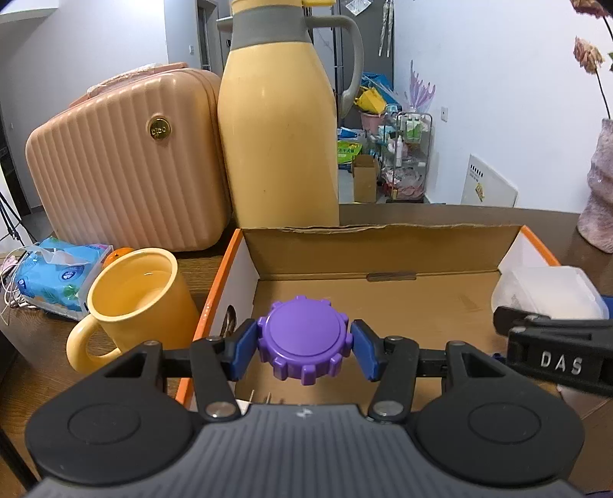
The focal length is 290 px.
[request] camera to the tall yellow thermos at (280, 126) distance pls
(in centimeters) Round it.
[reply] Measured from the camera, the tall yellow thermos at (280, 126) is 27 centimeters away.
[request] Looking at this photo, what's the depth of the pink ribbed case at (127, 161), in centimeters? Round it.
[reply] From the lens, the pink ribbed case at (127, 161) is about 27 centimeters away.
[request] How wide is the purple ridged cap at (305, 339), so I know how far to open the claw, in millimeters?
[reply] The purple ridged cap at (305, 339) measures 47 millimeters across.
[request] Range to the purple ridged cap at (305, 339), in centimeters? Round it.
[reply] Measured from the camera, the purple ridged cap at (305, 339) is 14 centimeters away.
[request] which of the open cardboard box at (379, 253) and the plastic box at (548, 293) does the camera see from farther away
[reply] From the camera's viewpoint, the farther of the open cardboard box at (379, 253) and the plastic box at (548, 293) is the open cardboard box.
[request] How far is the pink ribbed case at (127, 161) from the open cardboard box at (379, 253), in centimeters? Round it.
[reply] The distance separating the pink ribbed case at (127, 161) and the open cardboard box at (379, 253) is roughly 31 centimeters.
